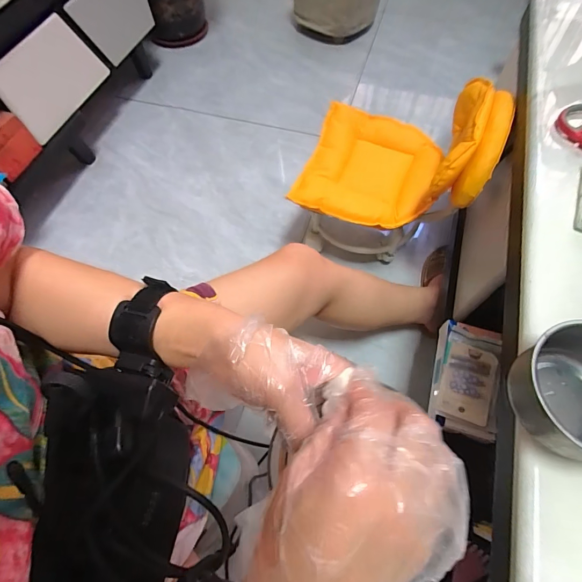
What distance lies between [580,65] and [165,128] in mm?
1091

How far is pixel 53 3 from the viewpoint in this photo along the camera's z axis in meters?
0.88

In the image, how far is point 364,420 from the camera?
184 millimetres

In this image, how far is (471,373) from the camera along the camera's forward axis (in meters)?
0.56

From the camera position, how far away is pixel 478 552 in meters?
0.50

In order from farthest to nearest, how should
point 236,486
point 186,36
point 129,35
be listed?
point 186,36 > point 129,35 > point 236,486

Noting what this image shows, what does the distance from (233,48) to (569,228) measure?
4.479ft

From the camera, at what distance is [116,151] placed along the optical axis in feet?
3.71

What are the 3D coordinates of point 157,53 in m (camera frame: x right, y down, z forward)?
(-0.521, -0.928, 1.385)

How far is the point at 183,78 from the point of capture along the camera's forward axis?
1.28 metres

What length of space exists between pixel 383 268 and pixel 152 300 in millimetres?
747

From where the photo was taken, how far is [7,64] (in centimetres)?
78.7

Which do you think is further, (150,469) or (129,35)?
(129,35)

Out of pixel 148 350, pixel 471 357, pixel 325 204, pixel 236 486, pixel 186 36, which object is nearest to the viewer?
pixel 148 350

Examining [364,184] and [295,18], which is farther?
[295,18]

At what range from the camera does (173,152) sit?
111.9 centimetres

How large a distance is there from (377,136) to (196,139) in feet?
2.03

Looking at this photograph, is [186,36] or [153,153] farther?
[186,36]

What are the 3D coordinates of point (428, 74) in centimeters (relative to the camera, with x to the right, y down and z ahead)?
(49.3, -77.7, 127.5)

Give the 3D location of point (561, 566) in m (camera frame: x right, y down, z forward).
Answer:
(0.210, 0.214, 0.276)

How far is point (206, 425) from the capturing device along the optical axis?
18.25 inches

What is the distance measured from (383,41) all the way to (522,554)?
5.110 ft

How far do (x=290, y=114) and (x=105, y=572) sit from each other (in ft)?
3.90
